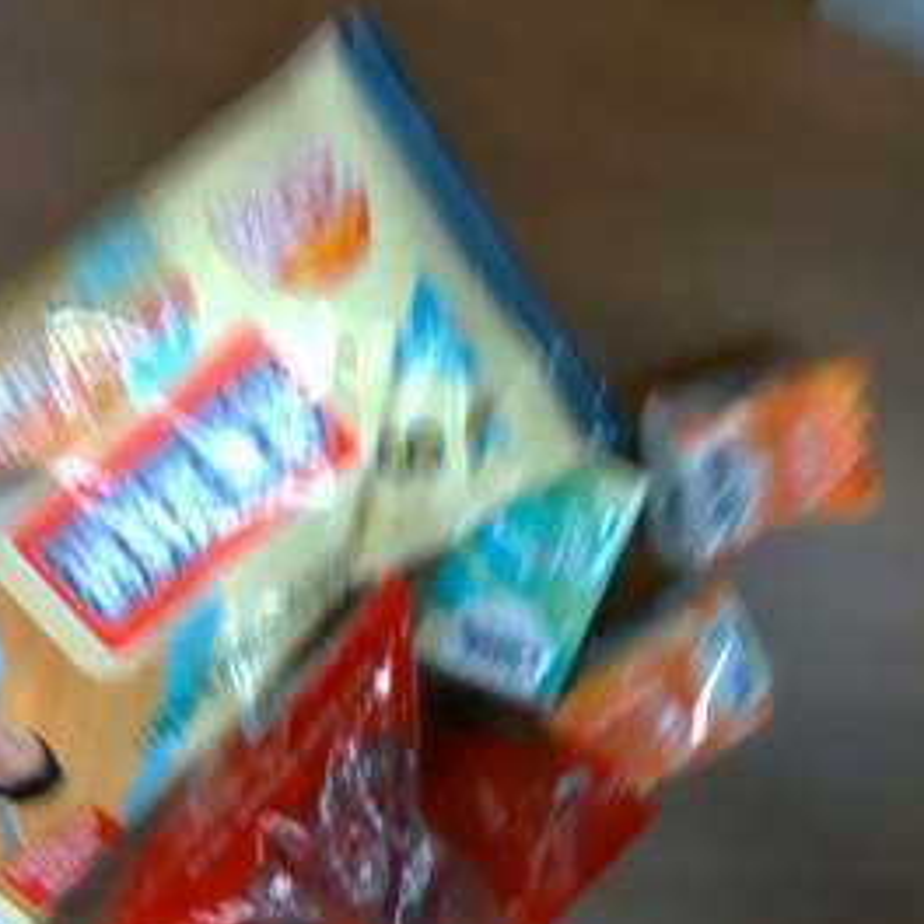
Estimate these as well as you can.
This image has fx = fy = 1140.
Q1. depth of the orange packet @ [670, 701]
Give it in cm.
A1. From the viewpoint of this photo, the orange packet @ [670, 701] is 36.0 cm away.

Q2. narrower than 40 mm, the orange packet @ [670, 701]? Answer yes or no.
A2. No

